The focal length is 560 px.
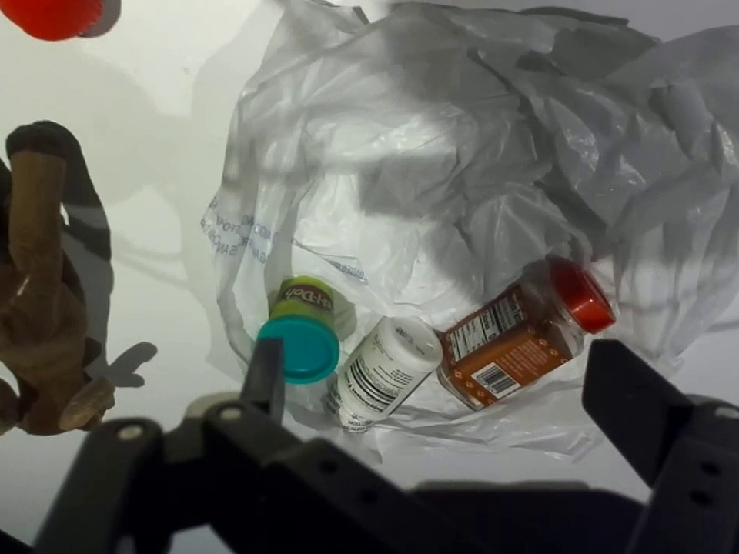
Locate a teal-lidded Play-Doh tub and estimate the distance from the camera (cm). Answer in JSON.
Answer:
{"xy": [299, 347], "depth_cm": 33.5}

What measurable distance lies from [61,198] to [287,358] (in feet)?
0.519

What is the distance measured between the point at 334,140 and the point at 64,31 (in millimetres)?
138

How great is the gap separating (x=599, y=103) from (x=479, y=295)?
0.136 m

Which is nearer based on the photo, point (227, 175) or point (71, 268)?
point (227, 175)

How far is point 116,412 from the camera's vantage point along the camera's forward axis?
44.6 cm

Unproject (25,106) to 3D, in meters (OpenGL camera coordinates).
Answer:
(-0.192, 0.095, -0.303)

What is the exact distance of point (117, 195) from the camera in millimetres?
334

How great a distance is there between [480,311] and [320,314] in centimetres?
10.9

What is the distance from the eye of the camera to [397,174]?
0.323 m

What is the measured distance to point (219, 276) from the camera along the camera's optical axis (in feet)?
0.968

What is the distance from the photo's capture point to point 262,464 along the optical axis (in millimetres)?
93

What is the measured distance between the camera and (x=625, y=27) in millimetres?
285

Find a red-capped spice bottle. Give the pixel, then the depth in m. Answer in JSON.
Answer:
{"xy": [509, 347], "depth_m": 0.344}

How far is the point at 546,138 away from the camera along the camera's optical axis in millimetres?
295

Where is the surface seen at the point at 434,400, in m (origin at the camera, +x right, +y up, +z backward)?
(0.046, -0.089, -0.410)

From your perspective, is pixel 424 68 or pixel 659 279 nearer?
pixel 424 68

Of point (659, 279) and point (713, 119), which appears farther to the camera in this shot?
point (659, 279)

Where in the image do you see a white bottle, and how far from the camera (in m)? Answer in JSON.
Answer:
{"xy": [389, 370], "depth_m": 0.355}

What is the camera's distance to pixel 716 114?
0.255 metres
